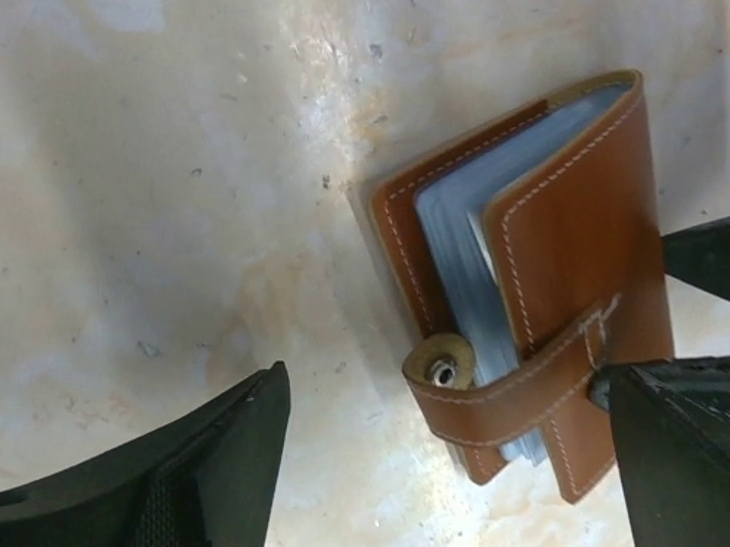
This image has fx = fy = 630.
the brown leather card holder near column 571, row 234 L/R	Right.
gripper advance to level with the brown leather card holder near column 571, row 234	26 mm.
